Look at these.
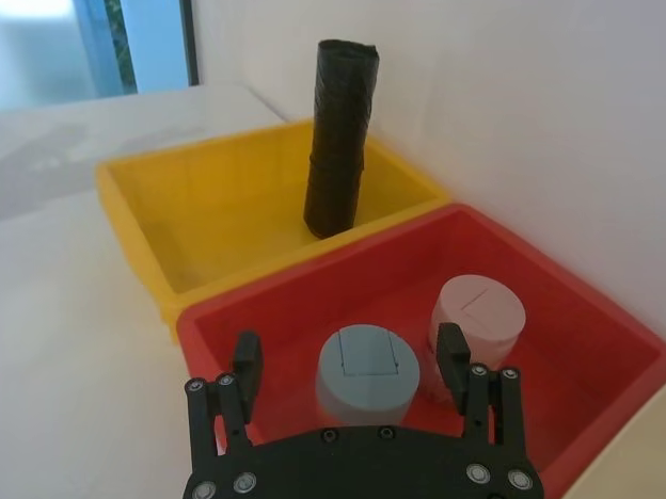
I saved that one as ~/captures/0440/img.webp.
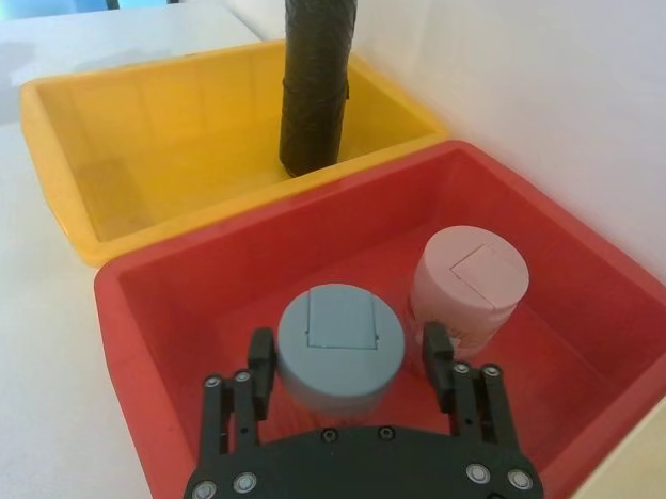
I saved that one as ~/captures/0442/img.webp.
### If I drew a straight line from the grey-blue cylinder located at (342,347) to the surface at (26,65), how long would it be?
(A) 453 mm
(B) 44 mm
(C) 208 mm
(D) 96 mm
(A)

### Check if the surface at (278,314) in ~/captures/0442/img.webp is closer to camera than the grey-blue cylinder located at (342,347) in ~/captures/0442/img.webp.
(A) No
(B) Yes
(A)

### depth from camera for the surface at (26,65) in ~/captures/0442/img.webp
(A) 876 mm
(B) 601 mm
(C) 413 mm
(C)

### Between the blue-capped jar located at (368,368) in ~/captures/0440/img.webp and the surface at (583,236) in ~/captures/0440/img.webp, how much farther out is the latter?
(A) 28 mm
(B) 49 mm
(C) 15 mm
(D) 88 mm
(D)

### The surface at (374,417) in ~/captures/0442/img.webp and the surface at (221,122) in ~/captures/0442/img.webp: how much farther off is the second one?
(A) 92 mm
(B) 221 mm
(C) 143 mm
(C)

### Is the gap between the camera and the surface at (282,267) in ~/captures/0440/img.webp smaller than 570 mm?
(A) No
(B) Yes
(B)

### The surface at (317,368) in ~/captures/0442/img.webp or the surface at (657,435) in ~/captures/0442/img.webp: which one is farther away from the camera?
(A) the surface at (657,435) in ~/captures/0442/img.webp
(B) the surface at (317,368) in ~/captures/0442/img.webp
(A)

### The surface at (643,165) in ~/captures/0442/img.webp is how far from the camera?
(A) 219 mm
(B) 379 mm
(A)

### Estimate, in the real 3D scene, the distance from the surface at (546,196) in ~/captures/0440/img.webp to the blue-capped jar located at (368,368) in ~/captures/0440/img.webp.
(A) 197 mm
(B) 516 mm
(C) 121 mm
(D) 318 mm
(A)

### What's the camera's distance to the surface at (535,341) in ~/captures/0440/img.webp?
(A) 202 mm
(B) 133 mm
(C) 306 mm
(C)

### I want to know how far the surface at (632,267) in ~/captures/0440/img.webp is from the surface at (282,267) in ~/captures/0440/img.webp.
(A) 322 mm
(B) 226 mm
(B)

